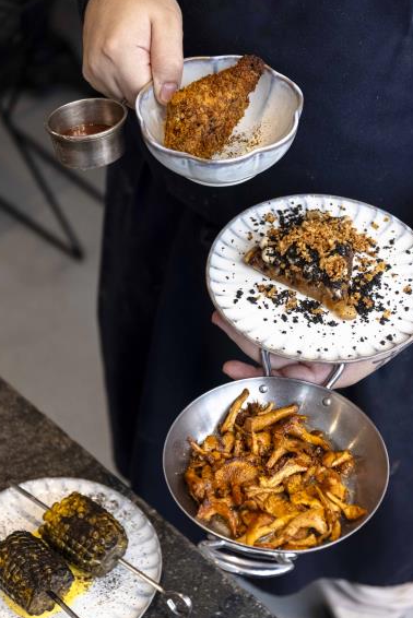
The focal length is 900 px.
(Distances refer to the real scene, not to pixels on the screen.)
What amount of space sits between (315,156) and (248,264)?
0.15 meters

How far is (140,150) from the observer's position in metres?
1.10

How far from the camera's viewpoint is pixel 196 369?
129cm

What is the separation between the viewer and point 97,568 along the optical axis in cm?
80

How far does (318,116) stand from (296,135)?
0.03 metres

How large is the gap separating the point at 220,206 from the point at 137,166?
7.7 inches

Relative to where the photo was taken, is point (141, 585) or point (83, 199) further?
point (83, 199)

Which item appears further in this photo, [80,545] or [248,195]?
[248,195]

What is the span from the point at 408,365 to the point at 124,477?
71 centimetres

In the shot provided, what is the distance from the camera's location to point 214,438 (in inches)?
33.6

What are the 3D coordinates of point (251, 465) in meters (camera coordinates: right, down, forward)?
(0.04, 0.15, 0.85)

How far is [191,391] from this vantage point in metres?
1.31

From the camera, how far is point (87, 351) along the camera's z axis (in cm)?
204

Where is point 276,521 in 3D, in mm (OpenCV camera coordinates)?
(63, 190, 809)

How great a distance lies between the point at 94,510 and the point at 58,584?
77mm

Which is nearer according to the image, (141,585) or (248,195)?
(141,585)

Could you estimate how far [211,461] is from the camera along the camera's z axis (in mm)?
838

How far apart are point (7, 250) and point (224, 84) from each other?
148 centimetres

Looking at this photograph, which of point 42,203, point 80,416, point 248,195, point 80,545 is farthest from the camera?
point 42,203

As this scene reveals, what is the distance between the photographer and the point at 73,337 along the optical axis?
2063 mm

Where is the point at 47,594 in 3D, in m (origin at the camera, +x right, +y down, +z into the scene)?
(-0.14, 0.24, 0.77)

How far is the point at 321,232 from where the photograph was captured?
90 centimetres

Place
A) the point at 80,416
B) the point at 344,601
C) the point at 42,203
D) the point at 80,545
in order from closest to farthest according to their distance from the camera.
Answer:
the point at 80,545 → the point at 344,601 → the point at 80,416 → the point at 42,203
